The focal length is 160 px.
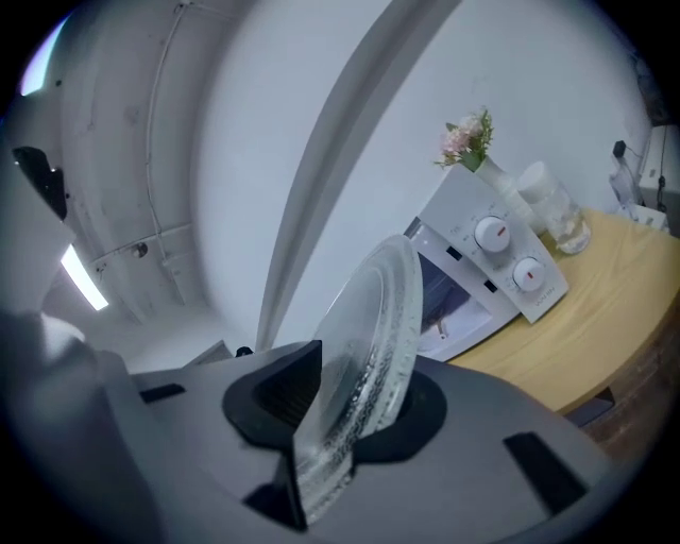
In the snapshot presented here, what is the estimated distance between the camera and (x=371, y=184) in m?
0.65

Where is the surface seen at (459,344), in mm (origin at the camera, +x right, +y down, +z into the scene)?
(232, 149, 248)

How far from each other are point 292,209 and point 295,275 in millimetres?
498

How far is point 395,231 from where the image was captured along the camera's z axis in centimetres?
67.6

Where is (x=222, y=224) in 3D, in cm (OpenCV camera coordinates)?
(-95.0, -35.0, 112.2)

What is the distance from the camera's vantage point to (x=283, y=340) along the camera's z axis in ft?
5.42

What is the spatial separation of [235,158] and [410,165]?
997 mm

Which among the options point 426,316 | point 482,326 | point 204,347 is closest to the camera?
point 482,326

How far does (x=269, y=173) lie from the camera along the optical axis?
697 mm

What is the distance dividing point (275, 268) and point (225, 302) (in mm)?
1337

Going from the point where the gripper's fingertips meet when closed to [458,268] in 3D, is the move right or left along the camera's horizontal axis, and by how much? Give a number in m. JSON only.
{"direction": "right", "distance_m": 0.185}

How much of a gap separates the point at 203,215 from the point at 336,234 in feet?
4.82

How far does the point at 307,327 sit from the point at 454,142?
4.582ft

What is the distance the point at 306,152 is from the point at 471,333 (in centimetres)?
78.8

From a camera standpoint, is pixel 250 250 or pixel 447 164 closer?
pixel 447 164

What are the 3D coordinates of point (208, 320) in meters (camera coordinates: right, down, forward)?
(-2.390, 0.975, 2.394)

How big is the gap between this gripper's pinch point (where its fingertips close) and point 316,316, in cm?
112.8

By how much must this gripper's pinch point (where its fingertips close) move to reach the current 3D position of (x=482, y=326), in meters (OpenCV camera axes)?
(0.259, 0.051, 0.108)

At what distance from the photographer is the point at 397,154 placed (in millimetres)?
549

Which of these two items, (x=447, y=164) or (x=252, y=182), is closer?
(x=447, y=164)

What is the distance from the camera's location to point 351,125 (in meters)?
0.58

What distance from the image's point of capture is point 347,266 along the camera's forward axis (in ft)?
2.86

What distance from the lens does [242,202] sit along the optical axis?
2.897 feet

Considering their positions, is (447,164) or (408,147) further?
(408,147)

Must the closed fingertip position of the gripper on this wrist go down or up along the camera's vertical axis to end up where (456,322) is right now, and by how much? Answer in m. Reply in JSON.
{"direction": "down", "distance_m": 0.065}

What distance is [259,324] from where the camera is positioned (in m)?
1.44

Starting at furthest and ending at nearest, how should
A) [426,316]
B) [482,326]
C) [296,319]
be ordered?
[296,319]
[426,316]
[482,326]
